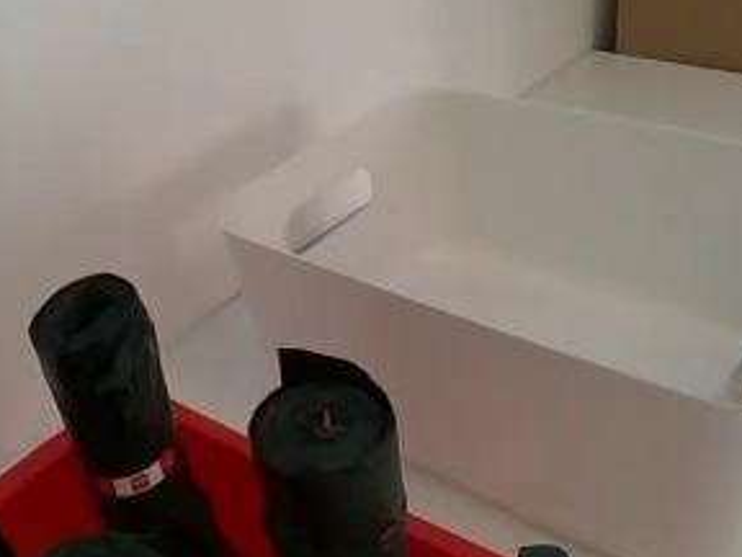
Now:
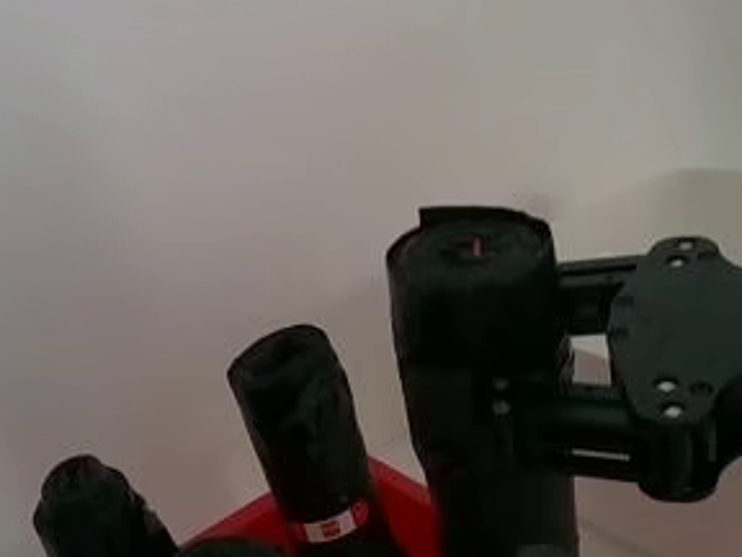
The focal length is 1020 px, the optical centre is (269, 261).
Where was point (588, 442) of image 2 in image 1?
moved
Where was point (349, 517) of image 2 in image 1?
[157, 467]
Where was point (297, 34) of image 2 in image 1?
out of view
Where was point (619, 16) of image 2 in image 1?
out of view
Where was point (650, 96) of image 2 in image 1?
[388, 10]
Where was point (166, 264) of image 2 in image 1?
out of view
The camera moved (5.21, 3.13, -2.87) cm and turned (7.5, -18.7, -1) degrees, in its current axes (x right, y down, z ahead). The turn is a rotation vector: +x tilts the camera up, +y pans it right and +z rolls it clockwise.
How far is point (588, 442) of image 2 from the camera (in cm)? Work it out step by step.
In image 1: it moved, so can't triangulate
Depth ≈ 24.9 cm
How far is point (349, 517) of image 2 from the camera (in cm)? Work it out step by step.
In image 1: (157, 467)
Lens distortion: small
Corrected for the turn = (157, 467) rotated by (-7.5, 18.7, 1) degrees = (491, 618)
Parallax in x = 491 − 349 = 142 px
Pixels from centre = 491 − 269 = 222 px
Depth = (focal length × move right − pixels from centre × move ahead) / parallax = (1020 × 5.21 − 222 × (-2.87)) / 142 = (5314.2 − (-637.14)) / 142 = 5951.34 / 142 = 41.9 cm
